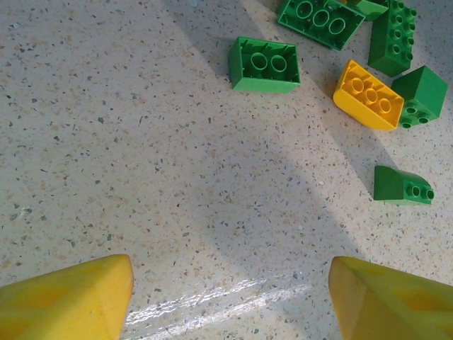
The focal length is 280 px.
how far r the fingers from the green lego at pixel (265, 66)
15.3 cm.
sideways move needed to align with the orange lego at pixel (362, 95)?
Right: 11.0 cm.
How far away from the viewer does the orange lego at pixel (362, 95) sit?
23.0 cm.
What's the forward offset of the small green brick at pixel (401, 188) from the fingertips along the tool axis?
12.3 cm.
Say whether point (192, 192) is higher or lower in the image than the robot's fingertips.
Higher.
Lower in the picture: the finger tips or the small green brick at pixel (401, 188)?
The finger tips.
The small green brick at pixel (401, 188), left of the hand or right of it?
Right.
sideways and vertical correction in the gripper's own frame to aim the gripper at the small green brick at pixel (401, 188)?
Right: 13.6 cm, then down: 3.9 cm.
